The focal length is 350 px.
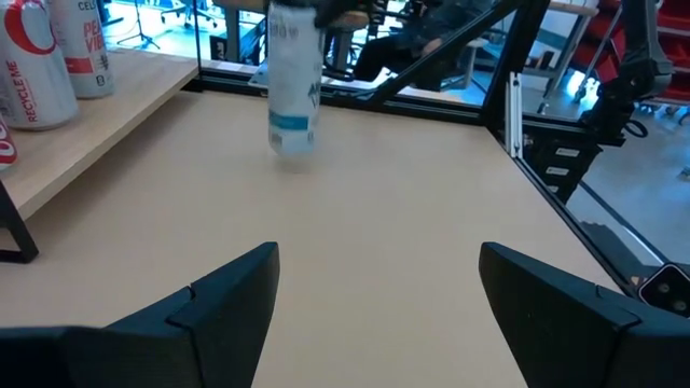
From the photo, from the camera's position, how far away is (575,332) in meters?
0.07

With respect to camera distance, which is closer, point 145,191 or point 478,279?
point 478,279

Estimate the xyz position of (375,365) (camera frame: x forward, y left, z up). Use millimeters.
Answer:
(236, -19, -114)

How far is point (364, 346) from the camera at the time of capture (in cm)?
24.7

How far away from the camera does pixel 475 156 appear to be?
1.758ft

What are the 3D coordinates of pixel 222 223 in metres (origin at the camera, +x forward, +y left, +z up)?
(0.329, 0.118, -0.024)

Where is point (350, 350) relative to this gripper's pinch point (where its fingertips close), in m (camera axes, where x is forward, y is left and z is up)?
(0.134, 0.008, -0.087)

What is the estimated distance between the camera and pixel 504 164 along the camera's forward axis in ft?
1.74

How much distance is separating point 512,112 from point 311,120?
1.294 ft

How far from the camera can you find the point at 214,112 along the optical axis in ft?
1.71

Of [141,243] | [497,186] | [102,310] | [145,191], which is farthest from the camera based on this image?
[497,186]

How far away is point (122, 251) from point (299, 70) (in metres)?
0.23

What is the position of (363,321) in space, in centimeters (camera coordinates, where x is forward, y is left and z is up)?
(26.4, -1.2, -9.3)

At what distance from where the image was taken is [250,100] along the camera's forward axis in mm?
582

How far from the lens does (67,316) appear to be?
233 millimetres

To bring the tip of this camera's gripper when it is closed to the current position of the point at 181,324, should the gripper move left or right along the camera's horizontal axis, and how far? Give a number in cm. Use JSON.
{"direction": "left", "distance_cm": 3.8}

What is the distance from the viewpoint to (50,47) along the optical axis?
0.990 ft

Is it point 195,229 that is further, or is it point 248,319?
point 195,229

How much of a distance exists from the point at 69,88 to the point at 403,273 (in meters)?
0.36

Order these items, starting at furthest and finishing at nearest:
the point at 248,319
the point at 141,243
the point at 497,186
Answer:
1. the point at 497,186
2. the point at 141,243
3. the point at 248,319

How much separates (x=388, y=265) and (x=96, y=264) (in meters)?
0.24

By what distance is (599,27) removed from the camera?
11.522ft

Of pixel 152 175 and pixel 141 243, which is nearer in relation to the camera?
pixel 141 243

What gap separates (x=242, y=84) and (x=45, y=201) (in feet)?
1.24

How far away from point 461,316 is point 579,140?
56.6 centimetres

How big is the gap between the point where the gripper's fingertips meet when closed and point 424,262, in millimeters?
230

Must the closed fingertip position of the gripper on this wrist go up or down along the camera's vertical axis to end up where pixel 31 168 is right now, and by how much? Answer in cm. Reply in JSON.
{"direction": "up", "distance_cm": 4.3}
